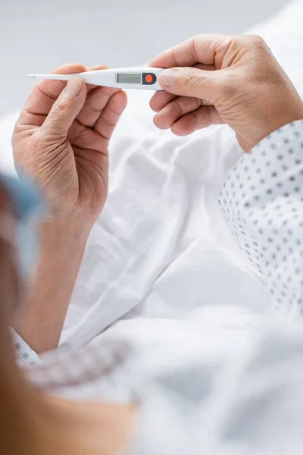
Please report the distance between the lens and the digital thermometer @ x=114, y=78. 72.5 cm
